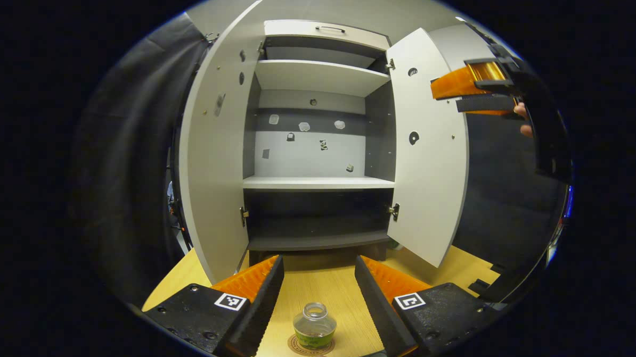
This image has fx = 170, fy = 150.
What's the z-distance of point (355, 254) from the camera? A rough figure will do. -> 58 centimetres.
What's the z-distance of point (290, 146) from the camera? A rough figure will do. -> 68 centimetres.
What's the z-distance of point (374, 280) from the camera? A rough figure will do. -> 9 centimetres.
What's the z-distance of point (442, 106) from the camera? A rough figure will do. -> 28 centimetres.
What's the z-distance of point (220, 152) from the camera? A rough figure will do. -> 27 centimetres.
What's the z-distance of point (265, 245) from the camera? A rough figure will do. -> 45 centimetres.
